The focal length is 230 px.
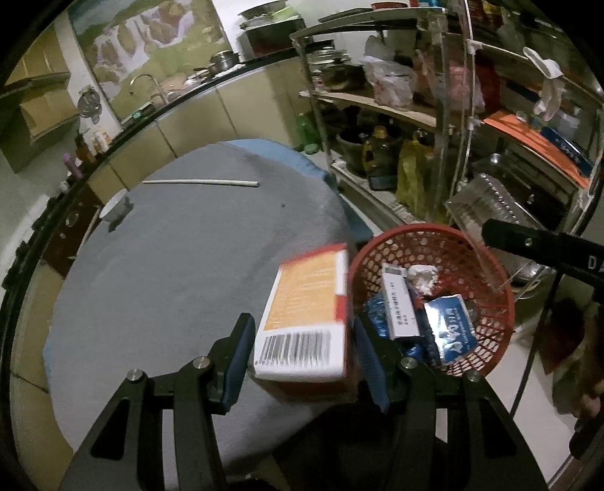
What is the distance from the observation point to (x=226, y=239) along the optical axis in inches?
12.91

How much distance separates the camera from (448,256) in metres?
0.323

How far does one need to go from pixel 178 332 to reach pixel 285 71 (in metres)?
1.609

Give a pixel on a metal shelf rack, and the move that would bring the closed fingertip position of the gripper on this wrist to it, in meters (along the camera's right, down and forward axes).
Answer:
[449, 125], offset (0.343, -0.344, 0.259)

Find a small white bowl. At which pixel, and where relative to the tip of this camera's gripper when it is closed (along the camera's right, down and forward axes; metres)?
(113, 206), offset (-0.526, -0.181, 0.349)

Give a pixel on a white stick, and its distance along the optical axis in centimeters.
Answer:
(200, 181), 47.0 centimeters

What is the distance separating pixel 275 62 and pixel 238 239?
146.1cm

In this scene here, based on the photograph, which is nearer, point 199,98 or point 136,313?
point 136,313

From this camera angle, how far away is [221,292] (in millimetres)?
273

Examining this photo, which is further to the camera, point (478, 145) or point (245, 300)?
point (478, 145)

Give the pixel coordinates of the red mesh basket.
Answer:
(487, 264)

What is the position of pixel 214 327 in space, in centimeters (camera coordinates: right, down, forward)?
(-9.9, 7.8, 24.5)

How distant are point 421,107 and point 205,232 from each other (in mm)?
656

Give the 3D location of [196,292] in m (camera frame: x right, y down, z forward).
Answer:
(-0.139, 0.045, 0.283)

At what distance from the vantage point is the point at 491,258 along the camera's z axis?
11.8 centimetres

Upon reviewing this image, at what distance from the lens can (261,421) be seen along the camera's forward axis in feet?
0.576

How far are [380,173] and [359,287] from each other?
66.9cm

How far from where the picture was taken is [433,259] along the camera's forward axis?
0.343m

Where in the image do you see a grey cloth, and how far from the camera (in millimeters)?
(181, 264), 325 millimeters

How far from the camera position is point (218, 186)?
0.433 meters

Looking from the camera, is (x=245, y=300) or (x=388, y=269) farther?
(x=388, y=269)

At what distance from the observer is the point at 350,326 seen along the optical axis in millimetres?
108
